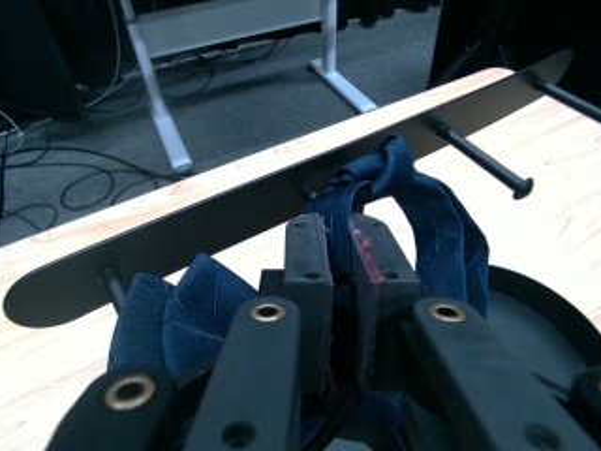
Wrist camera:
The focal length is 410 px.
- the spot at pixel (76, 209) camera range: 130cm.
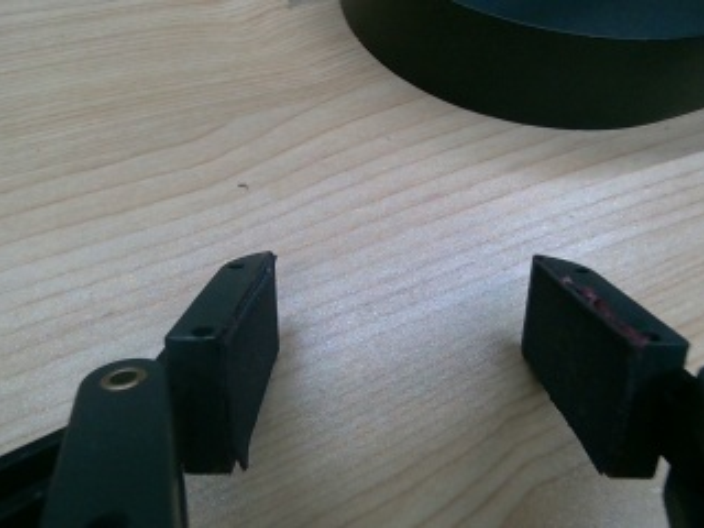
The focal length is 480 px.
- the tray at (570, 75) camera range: 13cm.
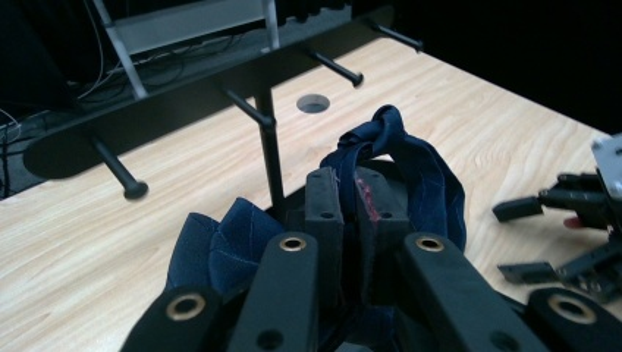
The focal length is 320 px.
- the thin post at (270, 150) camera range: 23cm.
